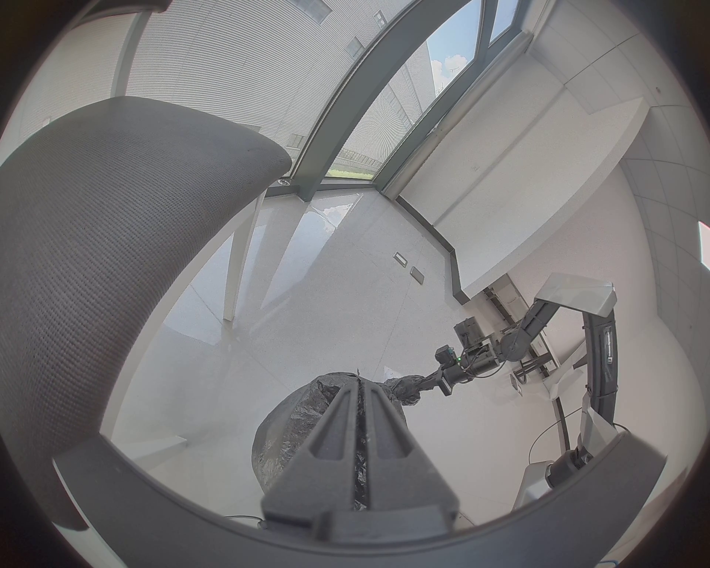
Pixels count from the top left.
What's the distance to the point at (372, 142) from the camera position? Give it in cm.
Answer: 143.2 cm
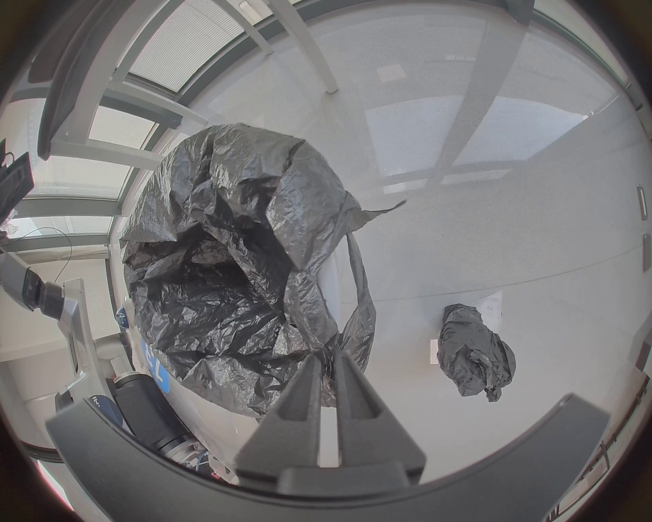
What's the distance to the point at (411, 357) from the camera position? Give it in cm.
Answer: 28.3 cm
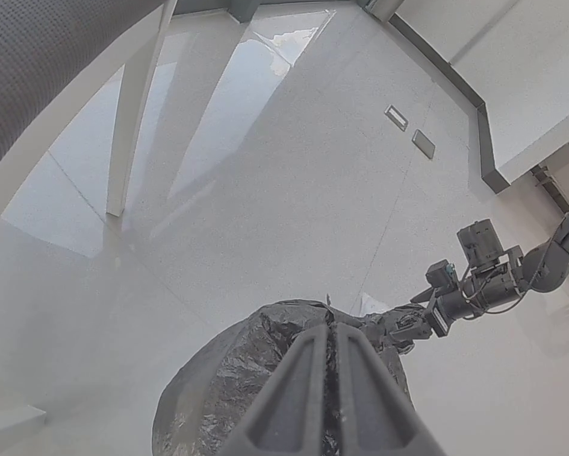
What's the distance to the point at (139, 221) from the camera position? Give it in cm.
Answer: 51.6 cm
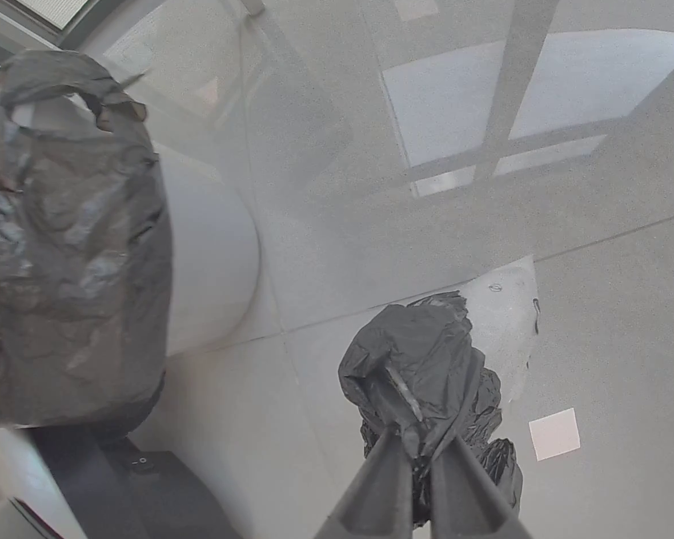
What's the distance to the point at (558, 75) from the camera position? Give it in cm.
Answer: 20.5 cm
